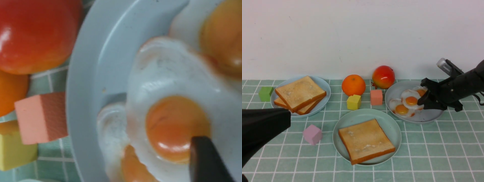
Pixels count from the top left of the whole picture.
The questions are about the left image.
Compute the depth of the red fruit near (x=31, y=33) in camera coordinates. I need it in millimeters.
149 mm
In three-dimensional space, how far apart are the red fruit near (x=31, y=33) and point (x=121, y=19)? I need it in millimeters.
53 mm
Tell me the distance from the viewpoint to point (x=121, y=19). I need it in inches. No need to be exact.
6 in
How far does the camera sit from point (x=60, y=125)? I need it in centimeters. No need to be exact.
19 cm
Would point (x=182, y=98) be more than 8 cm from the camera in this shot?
yes
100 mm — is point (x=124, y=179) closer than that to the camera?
no
